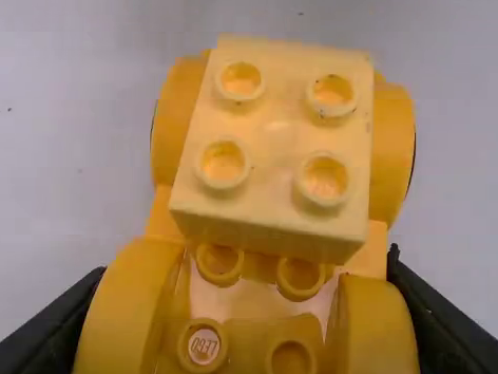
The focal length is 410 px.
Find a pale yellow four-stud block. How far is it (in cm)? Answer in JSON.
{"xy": [280, 145], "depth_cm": 7.4}
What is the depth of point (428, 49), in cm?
13.4
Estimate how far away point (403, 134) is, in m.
0.086
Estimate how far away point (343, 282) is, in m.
0.077
